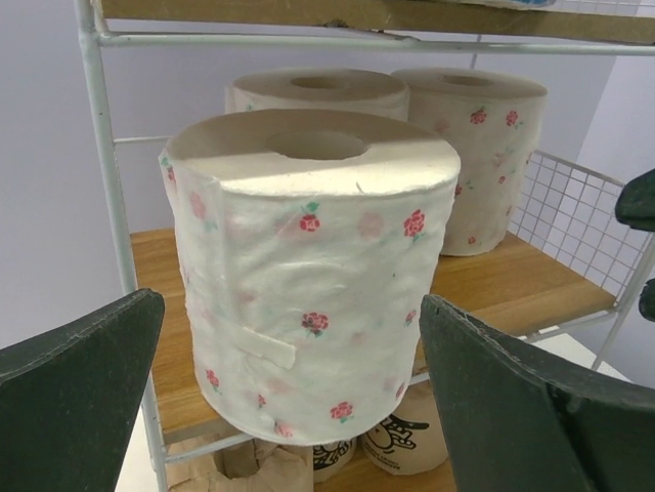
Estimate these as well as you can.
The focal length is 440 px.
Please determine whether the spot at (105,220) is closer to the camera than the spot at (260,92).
no

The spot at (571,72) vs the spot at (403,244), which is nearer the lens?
the spot at (403,244)

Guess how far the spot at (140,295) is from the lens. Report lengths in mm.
132 millimetres

